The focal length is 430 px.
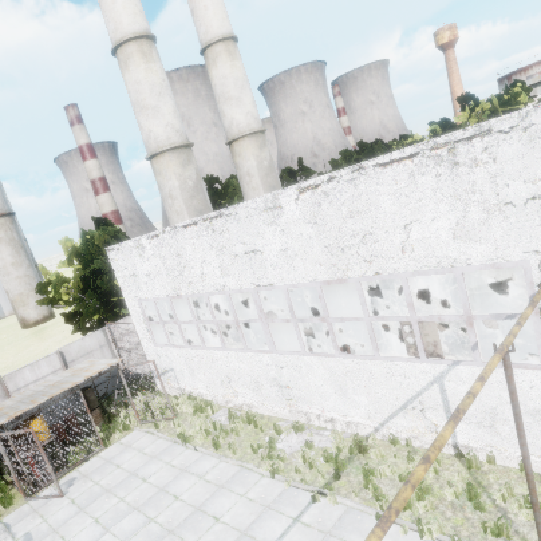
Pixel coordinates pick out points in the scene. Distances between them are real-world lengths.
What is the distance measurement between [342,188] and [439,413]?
21.1 feet

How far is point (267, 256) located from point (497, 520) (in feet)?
28.5

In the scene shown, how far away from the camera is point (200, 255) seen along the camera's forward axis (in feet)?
52.1

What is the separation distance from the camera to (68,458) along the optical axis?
16.6 meters

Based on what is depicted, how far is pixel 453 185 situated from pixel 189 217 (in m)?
18.0

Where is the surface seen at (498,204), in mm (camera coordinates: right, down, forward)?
(4523, -1293, 9292)

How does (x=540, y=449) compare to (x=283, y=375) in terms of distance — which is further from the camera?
(x=283, y=375)

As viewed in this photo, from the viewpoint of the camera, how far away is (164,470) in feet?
47.6

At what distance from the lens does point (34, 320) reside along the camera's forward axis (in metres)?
60.9

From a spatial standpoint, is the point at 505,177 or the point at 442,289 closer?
the point at 505,177

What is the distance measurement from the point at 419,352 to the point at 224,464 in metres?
7.38

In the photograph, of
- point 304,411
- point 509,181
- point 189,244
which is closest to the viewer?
point 509,181

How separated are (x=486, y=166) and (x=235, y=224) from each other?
742 cm

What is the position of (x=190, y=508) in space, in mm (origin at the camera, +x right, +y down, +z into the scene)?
(-2399, 7119, 12205)

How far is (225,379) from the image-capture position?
17506 mm

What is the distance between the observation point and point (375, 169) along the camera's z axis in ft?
34.9

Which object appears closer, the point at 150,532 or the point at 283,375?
the point at 150,532

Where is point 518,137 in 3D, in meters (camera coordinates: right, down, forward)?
(4.56, -2.45, 8.74)

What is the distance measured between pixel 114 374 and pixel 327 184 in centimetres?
1804

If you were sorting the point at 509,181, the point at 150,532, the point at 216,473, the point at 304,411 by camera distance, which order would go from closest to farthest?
1. the point at 509,181
2. the point at 150,532
3. the point at 216,473
4. the point at 304,411

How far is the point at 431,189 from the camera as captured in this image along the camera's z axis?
32.8 ft

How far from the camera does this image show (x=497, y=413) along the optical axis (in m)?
10.7

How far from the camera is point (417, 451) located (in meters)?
12.3
